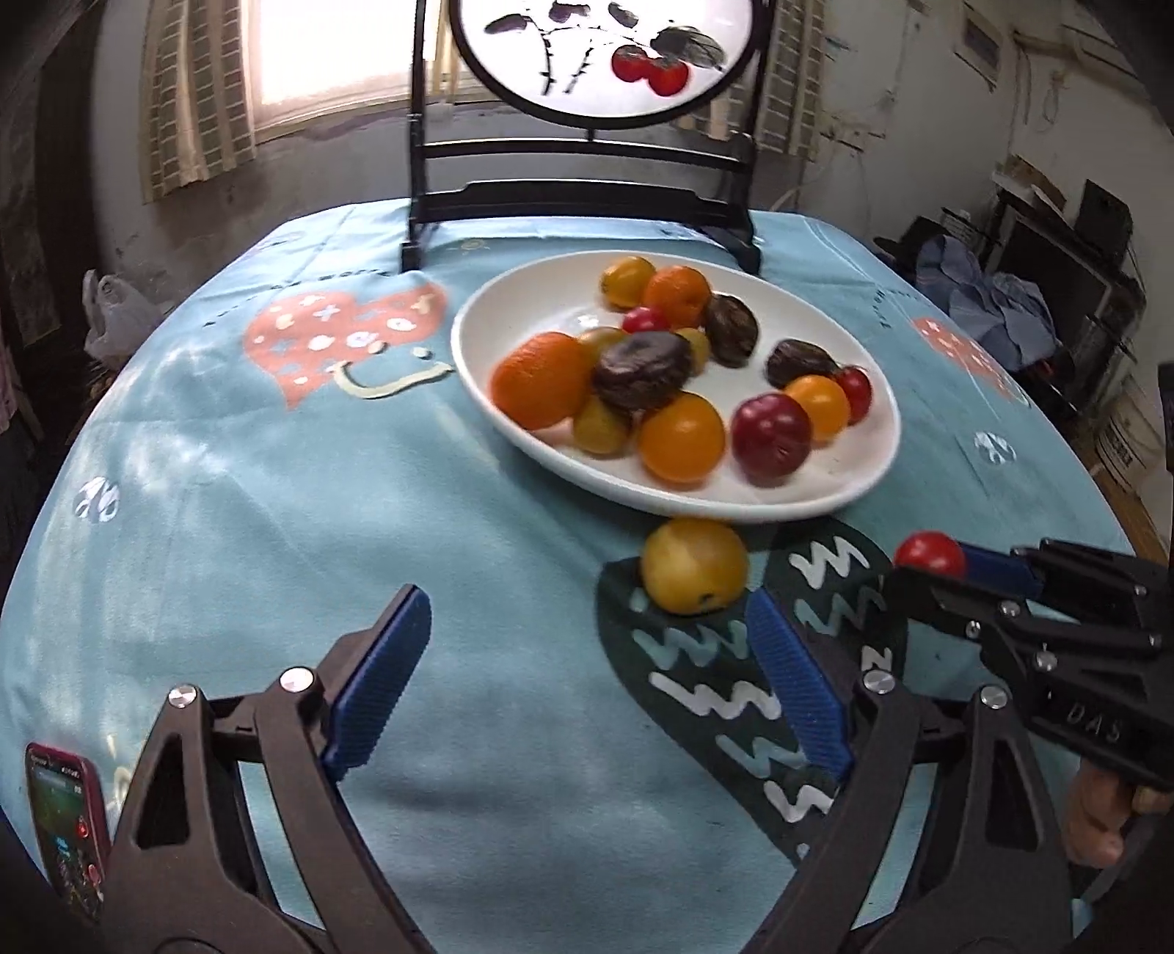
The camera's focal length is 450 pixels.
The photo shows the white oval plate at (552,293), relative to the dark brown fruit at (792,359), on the left.
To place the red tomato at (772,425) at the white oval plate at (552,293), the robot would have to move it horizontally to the left in the image.
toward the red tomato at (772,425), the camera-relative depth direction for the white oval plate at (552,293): closer
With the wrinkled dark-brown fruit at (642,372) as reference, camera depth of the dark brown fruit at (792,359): farther.
